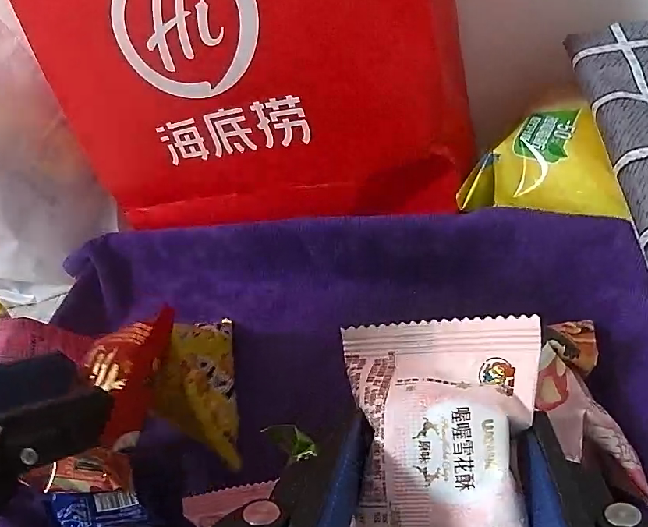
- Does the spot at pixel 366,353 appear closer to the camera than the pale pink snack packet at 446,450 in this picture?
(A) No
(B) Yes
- (A) No
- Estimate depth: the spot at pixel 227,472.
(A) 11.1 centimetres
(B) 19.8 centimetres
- (B) 19.8 centimetres
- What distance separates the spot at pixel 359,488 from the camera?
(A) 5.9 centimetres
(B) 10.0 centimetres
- (B) 10.0 centimetres
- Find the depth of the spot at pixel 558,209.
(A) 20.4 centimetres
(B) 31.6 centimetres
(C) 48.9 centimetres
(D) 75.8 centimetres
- (A) 20.4 centimetres
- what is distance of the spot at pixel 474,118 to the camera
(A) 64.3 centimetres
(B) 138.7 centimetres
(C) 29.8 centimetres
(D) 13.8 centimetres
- (C) 29.8 centimetres
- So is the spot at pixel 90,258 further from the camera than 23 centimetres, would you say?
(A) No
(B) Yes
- (B) Yes
